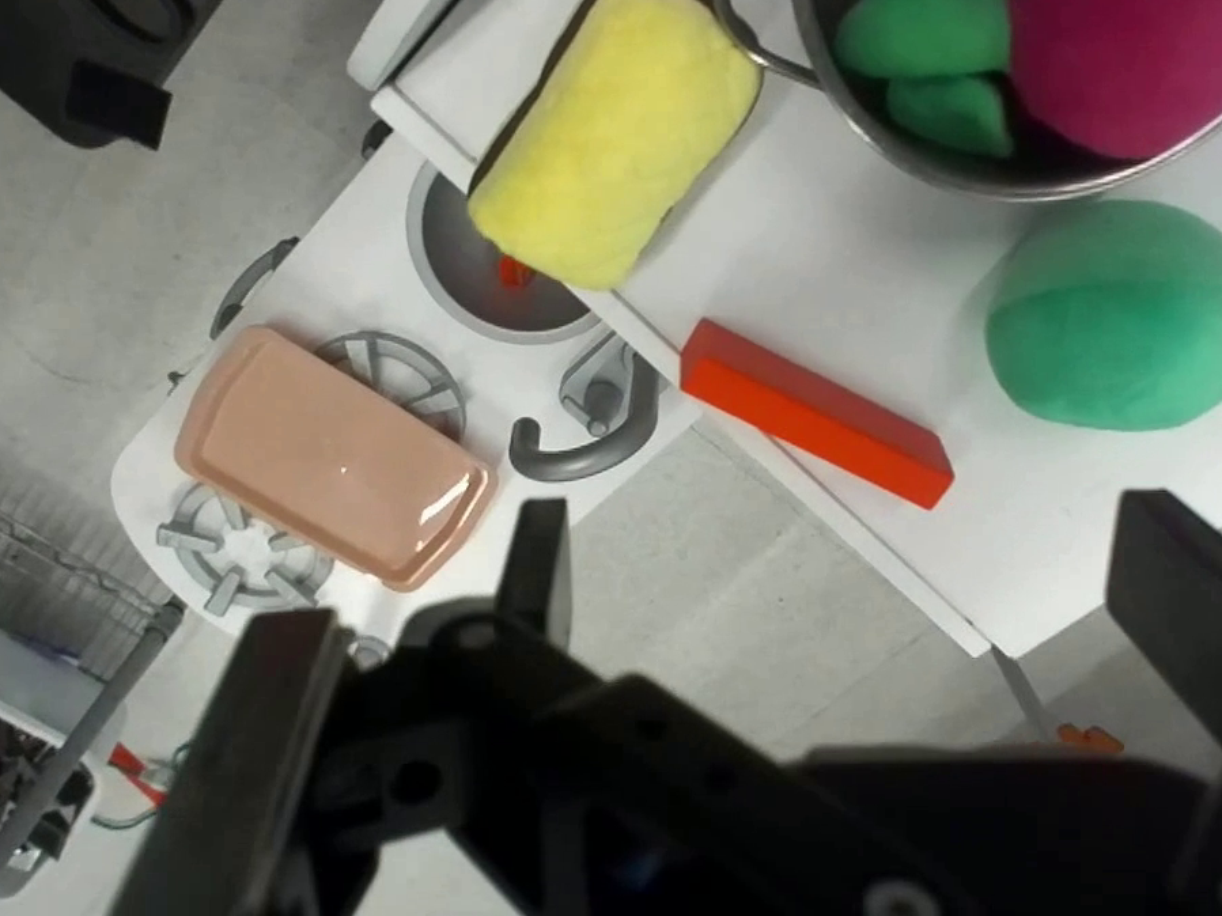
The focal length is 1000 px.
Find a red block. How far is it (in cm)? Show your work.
Pixel: (817, 415)
Endpoints: (682, 349), (952, 484)
Size in pixels = sqrt((952 - 682)^2 + (484 - 349)^2) = 302 px
Real size: about 9.4 cm
Distance from the camera = focal length * real size / size in pixels = 1000 * 9.4 / 302 = 31.1 cm
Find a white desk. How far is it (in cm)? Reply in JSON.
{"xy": [844, 250], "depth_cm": 30.7}
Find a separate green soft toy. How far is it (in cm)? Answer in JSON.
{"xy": [1123, 318], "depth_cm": 25.5}
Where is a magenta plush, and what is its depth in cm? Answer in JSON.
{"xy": [1171, 46], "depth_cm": 20.5}
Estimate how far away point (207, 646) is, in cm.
147.0
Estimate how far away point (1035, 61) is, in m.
0.221
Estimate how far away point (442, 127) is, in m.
0.297
